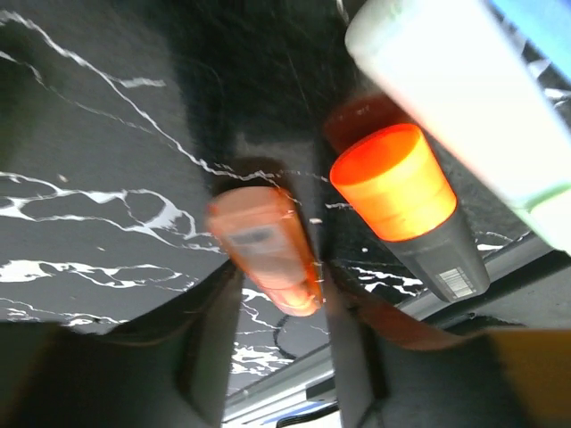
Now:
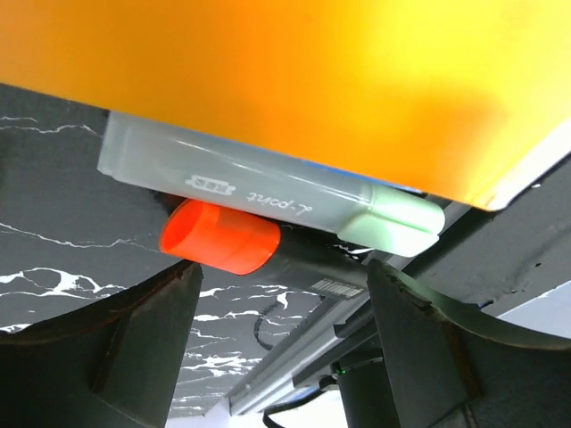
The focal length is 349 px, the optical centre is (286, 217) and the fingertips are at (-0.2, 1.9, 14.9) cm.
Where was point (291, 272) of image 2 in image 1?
[443, 249]
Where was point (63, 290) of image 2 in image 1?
[154, 227]
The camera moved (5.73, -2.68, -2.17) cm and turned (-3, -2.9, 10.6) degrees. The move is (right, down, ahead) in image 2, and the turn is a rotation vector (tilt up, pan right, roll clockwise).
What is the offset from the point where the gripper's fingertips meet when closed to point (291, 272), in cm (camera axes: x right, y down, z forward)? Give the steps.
Match in image 1: (443, 249)
Lens distortion: small
Without the rotation = (443, 249) rotated by (3, 2.9, -10.6) degrees = (466, 200)
Disparity in x = 466 - 291 = 175 px
Pixels from centre = 466 - 286 = 180 px
Depth = (focal length * move right - pixels from centre * move ahead) / disparity = (349 * 5.73 - 180 * (-2.17)) / 175 = (1999.77 - (-390.6)) / 175 = 2390.37 / 175 = 13.7 cm
Right of the camera = (x - centre x) * depth / focal length = (291 - 286) * 13.7 / 349 = 0.2 cm
Down from the camera = (y - centre y) * depth / focal length = (272 - 217) * 13.7 / 349 = 2.2 cm
Offset = (right, down, depth) - fingertips = (0.2, 2.2, 13.7) - (-0.2, 1.9, 14.9) = (0.4, 0.3, -1.2) cm
If I closed now, would that point be between the fingertips? yes
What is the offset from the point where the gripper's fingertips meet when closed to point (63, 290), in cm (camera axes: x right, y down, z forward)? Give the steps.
Match in image 1: (154, 227)
Lens distortion: small
Without the rotation = (154, 227) rotated by (3, 2.9, -10.6) degrees = (176, 231)
Disparity in x = 176 - 63 = 113 px
Pixels from centre = 176 - 286 = -110 px
Depth = (focal length * move right - pixels from centre * move ahead) / disparity = (349 * 5.73 - (-110) * (-2.17)) / 113 = (1999.77 - 238.7) / 113 = 1761.07 / 113 = 15.6 cm
Right of the camera = (x - centre x) * depth / focal length = (63 - 286) * 15.6 / 349 = -10.0 cm
Down from the camera = (y - centre y) * depth / focal length = (290 - 217) * 15.6 / 349 = 3.3 cm
Offset = (right, down, depth) - fingertips = (-10.0, 3.3, 15.6) - (-0.2, 1.9, 14.9) = (-9.8, 1.4, 0.7) cm
If I closed now, would that point be between the fingertips? no
